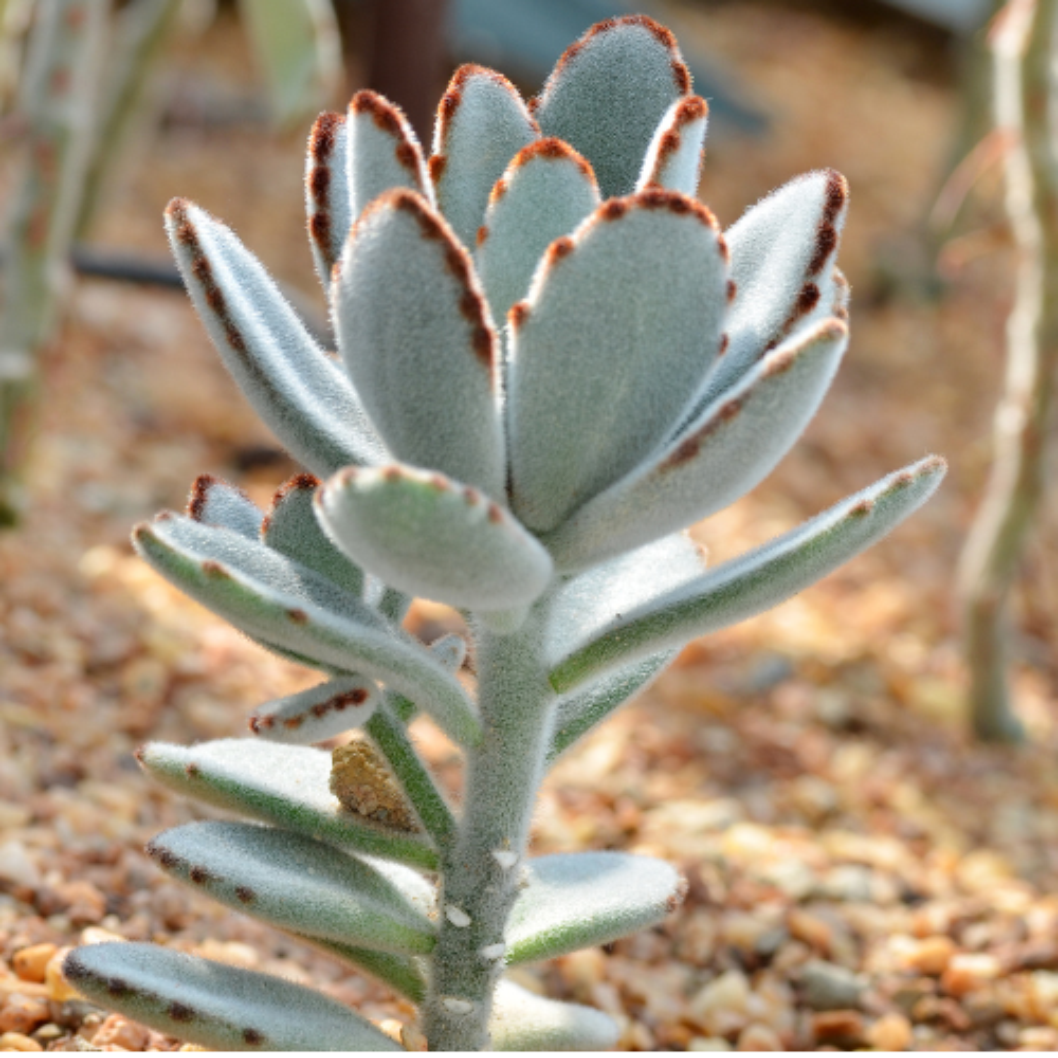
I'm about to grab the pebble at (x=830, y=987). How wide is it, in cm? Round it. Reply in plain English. The estimated width of the pebble at (x=830, y=987) is 1 centimeter.
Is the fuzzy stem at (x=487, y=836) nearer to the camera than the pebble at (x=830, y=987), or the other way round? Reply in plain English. Measured from the camera, the closer of the pebble at (x=830, y=987) and the fuzzy stem at (x=487, y=836) is the fuzzy stem.
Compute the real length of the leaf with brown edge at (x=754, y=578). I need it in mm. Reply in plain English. The real-world length of the leaf with brown edge at (x=754, y=578) comes to approximately 61 millimeters.
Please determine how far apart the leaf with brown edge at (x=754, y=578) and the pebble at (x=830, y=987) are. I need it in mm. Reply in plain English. The Euclidean distance from the leaf with brown edge at (x=754, y=578) to the pebble at (x=830, y=987) measures 151 millimeters.
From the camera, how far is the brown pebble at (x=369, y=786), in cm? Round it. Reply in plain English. In this image, the depth of the brown pebble at (x=369, y=786) is roughly 31 centimeters.
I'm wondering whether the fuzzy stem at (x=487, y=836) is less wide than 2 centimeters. Yes
